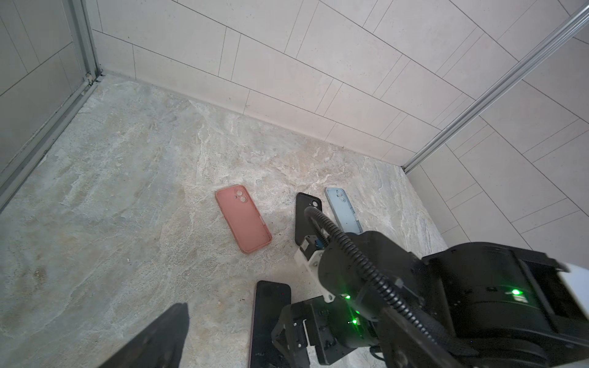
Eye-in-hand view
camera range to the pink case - 44 cm.
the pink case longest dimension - 15 cm.
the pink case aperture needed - 7 cm.
